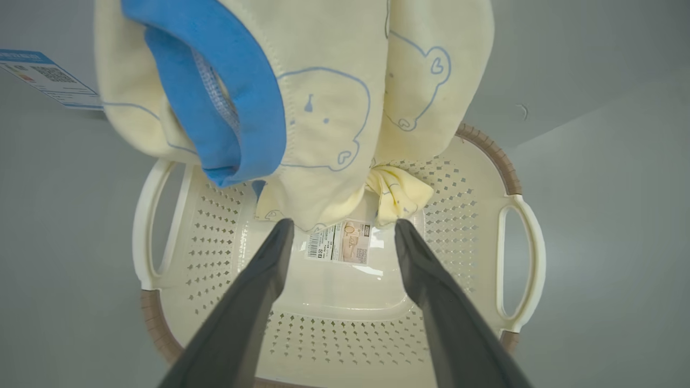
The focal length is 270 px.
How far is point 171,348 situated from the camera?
0.592 ft

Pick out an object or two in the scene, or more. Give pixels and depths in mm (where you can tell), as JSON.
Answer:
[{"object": "blue cuff", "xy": [215, 97]}, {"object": "sticker", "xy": [339, 243]}, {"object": "basket", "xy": [463, 215], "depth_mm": 257}, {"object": "blue label", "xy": [49, 78]}]

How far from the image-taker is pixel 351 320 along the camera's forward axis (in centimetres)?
29.9

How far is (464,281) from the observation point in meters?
0.243

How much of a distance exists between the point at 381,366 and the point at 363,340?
4.0cm

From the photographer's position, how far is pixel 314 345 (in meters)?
0.249

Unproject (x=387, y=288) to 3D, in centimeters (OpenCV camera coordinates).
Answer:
(5.3, 11.9, 31.5)

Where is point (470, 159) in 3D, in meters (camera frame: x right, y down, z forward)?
(0.113, -0.027, 0.233)

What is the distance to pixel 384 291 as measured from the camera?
31.6 cm

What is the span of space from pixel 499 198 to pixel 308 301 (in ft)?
0.774

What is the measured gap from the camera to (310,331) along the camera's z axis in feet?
0.893

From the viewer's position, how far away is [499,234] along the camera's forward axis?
0.219m

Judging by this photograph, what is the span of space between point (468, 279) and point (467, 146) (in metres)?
0.120

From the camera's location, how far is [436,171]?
0.275 metres
